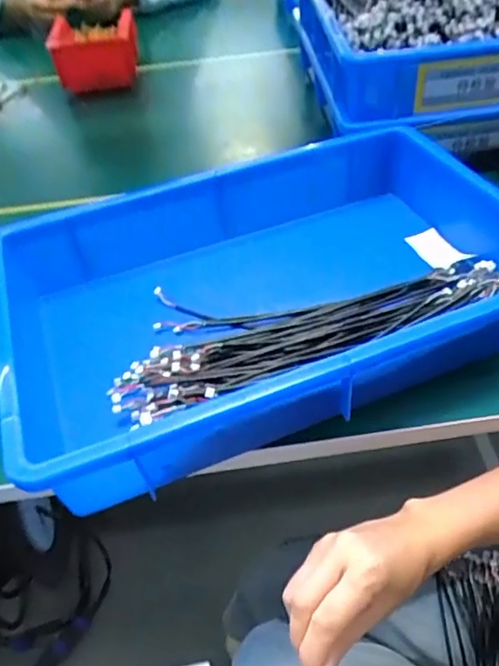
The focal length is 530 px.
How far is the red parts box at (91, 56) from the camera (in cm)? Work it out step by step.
Edge pixels: (47, 50), (138, 50)
Physical size ≈ 16.7 cm
Size in the image = 138 − 47 = 91 px
Distance from the camera = focal length × physical size / size in the image = 530 × 16.7 / 91 = 97.3 cm
